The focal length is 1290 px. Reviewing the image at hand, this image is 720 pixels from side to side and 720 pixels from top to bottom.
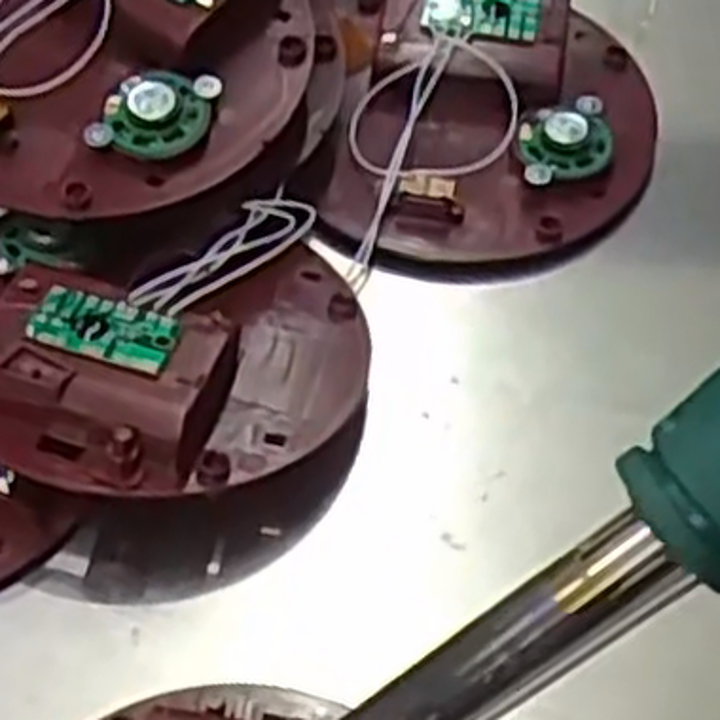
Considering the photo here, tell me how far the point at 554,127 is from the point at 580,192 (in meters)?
0.021

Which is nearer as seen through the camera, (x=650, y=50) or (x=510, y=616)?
(x=510, y=616)

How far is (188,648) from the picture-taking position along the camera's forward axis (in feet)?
1.152

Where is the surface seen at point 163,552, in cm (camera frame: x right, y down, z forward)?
(-5.5, 5.4, 35.9)

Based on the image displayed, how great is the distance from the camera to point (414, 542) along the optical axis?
1.110 ft

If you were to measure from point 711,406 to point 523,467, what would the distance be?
5.65 inches

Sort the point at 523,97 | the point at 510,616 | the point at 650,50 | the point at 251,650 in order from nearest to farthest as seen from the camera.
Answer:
the point at 510,616
the point at 251,650
the point at 523,97
the point at 650,50

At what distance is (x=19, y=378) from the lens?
0.300m

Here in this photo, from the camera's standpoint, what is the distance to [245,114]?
36.2 cm

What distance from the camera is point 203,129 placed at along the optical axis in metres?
0.355

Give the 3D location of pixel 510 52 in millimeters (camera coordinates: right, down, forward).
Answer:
(46, -95, 406)

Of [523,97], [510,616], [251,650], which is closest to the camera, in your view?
[510,616]

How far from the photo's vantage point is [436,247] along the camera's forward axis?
384mm

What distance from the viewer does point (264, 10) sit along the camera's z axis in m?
0.384

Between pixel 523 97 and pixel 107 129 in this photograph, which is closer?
pixel 107 129

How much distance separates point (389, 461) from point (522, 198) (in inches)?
3.72

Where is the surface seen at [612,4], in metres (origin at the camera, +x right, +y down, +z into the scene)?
(0.088, -0.125, 0.463)

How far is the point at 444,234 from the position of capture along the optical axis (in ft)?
1.266

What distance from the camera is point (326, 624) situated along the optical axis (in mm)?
346

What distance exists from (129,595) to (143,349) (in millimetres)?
84

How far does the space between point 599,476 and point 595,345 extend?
0.050m

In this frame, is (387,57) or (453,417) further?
(387,57)

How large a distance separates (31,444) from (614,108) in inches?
8.48
